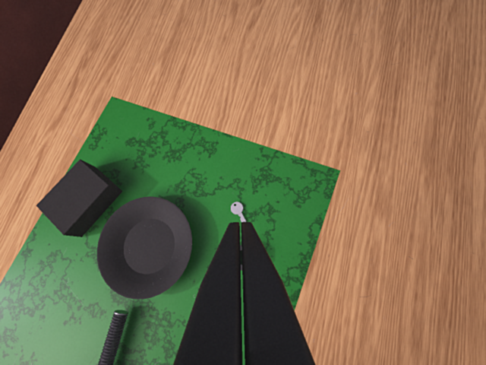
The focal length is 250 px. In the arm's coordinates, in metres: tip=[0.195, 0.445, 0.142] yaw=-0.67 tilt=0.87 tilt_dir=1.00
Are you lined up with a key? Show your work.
Key: at (238, 211)
Spot straight below the gripper: (258, 243)
Offset right in the picture ≈ -0.031 m
Offset up in the picture ≈ 0.050 m
Picture right, in the arm's axes = (cos(yaw), sin(yaw)) = (cos(-0.67), sin(-0.67)) = (0.784, -0.621)
Picture up, in the arm's axes = (-sin(yaw), cos(yaw)) = (0.621, 0.784)
Move = offset right × picture right + offset up × picture up = -0.031 × (0.784, -0.621) + 0.050 × (0.621, 0.784) = (0.007, 0.058) m
Goal = tip + move = (0.195, 0.445) + (0.007, 0.058) = (0.202, 0.503) m
Length of the move = √(0.007² + 0.058²) = 0.058 m
Lined up (within 0.02 m)? 0.058 ≥ 0.02, so no
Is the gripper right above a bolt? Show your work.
Bolt: at (113, 338)
Spot straight below the gripper: (258, 243)
Offset right in the picture ≈ -0.203 m
Offset up in the picture ≈ -0.120 m
Picture right, in the arm's axes = (cos(yaw), sin(yaw)) = (cos(-0.67), sin(-0.67)) = (0.784, -0.621)
Picture up, in the arm's axes = (-sin(yaw), cos(yaw)) = (0.621, 0.784)
Move = offset right × picture right + offset up × picture up = -0.203 × (0.784, -0.621) + (-0.120) × (0.621, 0.784) = (-0.234, 0.032) m
Goal = tip + move = (0.195, 0.445) + (-0.234, 0.032) = (-0.039, 0.477) m
Length of the move = √((-0.234)² + 0.032²) = 0.236 m
Lined up (within 0.02 m)? 0.236 ≥ 0.02, so no
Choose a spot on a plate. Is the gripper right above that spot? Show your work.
Plate: at (144, 248)
Spot straight below the gripper: (258, 243)
Offset right in the picture ≈ -0.177 m
Offset up in the picture ≈ -0.002 m
Picture right, in the arm's axes = (cos(yaw), sin(yaw)) = (cos(-0.67), sin(-0.67)) = (0.784, -0.621)
Picture up, in the arm's axes = (-sin(yaw), cos(yaw)) = (0.621, 0.784)
Move = offset right × picture right + offset up × picture up = -0.177 × (0.784, -0.621) + (-0.002) × (0.621, 0.784) = (-0.140, 0.108) m
Goal = tip + move = (0.195, 0.445) + (-0.140, 0.108) = (0.055, 0.553) m
Length of the move = √((-0.140)² + 0.108²) = 0.177 m
Lined up (within 0.02 m)? 0.177 ≥ 0.02, so no
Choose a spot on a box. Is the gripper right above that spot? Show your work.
Box: at (79, 199)
Spot straight below the gripper: (258, 243)
Offset right in the picture ≈ -0.273 m
Offset up in the picture ≈ 0.074 m
Picture right, in the arm's axes = (cos(yaw), sin(yaw)) = (cos(-0.67), sin(-0.67)) = (0.784, -0.621)
Picture up, in the arm's axes = (-sin(yaw), cos(yaw)) = (0.621, 0.784)
Move = offset right × picture right + offset up × picture up = -0.273 × (0.784, -0.621) + 0.074 × (0.621, 0.784) = (-0.168, 0.228) m
Goal = tip + move = (0.195, 0.445) + (-0.168, 0.228) = (0.027, 0.673) m
Length of the move = √((-0.168)² + 0.228²) = 0.283 m
Lined up (within 0.02 m)? 0.283 ≥ 0.02, so no
